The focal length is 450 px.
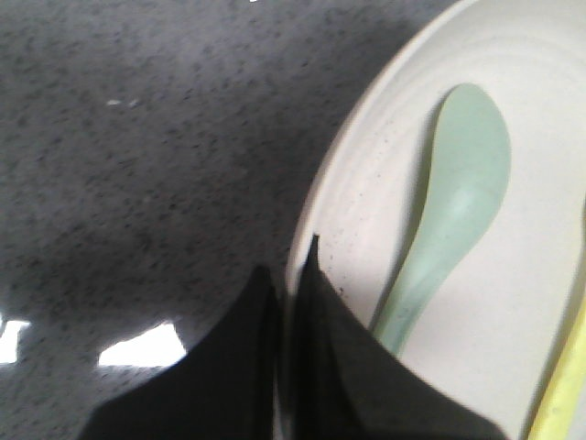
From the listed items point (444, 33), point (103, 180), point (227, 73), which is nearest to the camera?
point (444, 33)

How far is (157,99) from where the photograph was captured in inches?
8.36

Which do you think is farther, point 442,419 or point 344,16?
point 344,16

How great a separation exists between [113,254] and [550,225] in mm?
197

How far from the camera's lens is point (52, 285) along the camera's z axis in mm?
190

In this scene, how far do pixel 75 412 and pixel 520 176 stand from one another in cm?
21.4

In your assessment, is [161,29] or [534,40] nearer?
[534,40]

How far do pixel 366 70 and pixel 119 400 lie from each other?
9.19 inches

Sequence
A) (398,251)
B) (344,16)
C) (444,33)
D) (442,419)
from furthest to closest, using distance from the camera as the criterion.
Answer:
(344,16), (398,251), (444,33), (442,419)

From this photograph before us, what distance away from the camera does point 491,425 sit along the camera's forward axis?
60 mm

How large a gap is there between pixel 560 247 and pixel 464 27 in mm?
118

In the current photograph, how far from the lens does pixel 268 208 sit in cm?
23.0

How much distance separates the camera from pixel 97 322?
196mm

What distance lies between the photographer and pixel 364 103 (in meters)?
0.125

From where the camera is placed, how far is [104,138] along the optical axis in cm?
20.2

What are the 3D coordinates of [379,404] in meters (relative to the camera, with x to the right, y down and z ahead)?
(0.012, 0.029, 0.064)

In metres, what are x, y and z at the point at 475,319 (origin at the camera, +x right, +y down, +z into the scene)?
(0.078, 0.051, 0.194)

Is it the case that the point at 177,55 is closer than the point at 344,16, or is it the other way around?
the point at 177,55

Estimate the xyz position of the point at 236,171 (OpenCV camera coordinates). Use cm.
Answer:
(-2.9, -1.4, 22.5)

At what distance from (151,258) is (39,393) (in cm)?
6.9

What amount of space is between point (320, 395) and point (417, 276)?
118mm

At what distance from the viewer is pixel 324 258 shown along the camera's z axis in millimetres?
155

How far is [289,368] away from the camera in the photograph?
11.1cm
